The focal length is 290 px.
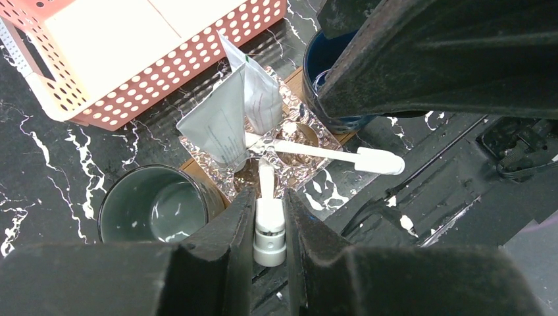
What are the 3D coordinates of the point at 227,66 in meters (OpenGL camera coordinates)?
(-0.059, 0.121, -0.363)

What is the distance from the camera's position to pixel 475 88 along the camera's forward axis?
0.250ft

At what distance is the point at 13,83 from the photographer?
370mm

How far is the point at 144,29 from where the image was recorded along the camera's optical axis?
1.219 feet

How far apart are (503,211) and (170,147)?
1.312 ft

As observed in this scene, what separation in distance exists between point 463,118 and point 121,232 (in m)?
0.392

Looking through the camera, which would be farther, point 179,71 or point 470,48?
point 179,71

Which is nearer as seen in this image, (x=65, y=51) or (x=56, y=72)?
(x=56, y=72)

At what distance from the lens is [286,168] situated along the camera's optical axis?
0.235 metres

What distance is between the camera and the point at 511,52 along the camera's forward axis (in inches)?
2.60

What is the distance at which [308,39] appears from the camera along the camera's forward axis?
0.364 metres

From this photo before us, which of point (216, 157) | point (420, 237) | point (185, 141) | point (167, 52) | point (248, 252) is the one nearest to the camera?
point (248, 252)

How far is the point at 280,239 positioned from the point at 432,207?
0.277m

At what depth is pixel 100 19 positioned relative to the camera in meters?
0.376

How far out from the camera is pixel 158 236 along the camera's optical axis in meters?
0.293

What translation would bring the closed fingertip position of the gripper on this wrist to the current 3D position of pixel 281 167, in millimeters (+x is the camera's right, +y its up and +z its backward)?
(9, 12, -86)

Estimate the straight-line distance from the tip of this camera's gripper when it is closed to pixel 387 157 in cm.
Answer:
8.9

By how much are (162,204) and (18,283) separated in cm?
28.4

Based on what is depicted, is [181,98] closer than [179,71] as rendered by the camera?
No

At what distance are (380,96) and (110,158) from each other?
1.163 feet

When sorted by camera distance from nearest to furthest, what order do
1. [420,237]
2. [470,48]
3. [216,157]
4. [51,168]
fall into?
[470,48], [216,157], [420,237], [51,168]

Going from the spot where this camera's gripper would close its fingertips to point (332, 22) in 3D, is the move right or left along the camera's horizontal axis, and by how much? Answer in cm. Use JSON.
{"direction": "right", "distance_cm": 2.6}

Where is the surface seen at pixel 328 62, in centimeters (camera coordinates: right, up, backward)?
(5.7, 10.2, -29.5)

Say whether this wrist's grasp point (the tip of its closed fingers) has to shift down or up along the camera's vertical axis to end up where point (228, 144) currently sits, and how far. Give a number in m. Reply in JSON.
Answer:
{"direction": "up", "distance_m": 0.029}

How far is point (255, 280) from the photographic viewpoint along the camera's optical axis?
1.067ft

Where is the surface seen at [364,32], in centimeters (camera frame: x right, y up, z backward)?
(2.4, 3.4, -7.4)

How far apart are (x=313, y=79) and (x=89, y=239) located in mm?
318
